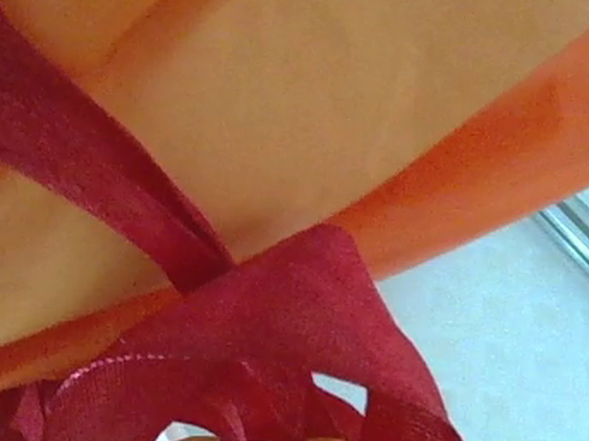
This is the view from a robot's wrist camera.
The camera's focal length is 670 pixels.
Which is closer to where the photo was taken from, the paper @ (x=433, y=26) or pixel (x=461, y=253)? Tell me briefly.
Answer: The paper @ (x=433, y=26).
Which one's nearer, pixel (x=306, y=14) or pixel (x=577, y=308)? Tell me briefly.
Answer: It's pixel (x=306, y=14).
What is the depth value of pixel (x=59, y=132)? Tell me briefly.
Answer: I'd say 6.4 cm.
Depth reading at pixel (x=117, y=189)? Tell me briefly.
Answer: Roughly 6.9 cm from the viewpoint.
How far away from the viewer does pixel (x=346, y=69) sit? Tell me briefly.
Answer: About 7.5 cm.
